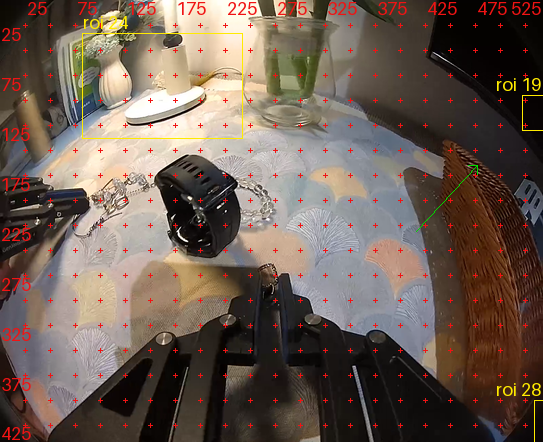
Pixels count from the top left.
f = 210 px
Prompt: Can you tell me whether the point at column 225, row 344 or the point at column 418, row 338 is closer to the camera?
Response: the point at column 225, row 344

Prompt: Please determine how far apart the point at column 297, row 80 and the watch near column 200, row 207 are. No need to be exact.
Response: 23 centimeters

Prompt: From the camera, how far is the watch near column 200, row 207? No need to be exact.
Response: 10 centimeters

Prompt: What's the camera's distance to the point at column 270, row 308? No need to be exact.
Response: 12 centimeters

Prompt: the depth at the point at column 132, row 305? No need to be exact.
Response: 11 centimeters

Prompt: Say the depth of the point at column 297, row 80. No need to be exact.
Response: 22 centimeters

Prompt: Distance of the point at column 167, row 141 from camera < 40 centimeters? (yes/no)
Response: yes

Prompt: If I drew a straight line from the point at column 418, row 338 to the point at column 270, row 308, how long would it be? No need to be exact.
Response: 11 centimeters

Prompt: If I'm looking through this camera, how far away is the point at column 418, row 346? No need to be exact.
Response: 10 centimeters

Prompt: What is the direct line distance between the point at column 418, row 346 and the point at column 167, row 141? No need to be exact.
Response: 33 centimeters

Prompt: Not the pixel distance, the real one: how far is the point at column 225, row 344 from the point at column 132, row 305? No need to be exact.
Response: 9 centimeters

